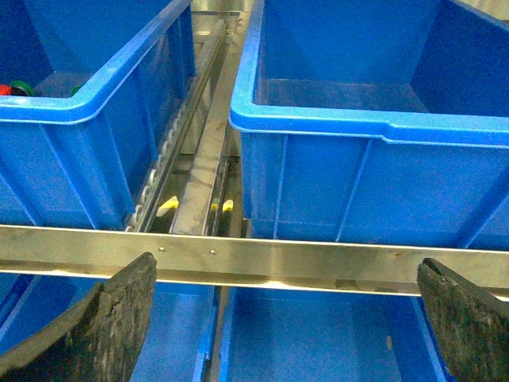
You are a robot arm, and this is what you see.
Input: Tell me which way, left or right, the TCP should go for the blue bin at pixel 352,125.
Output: right
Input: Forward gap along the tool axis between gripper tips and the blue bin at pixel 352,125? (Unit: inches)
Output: 5.6 inches
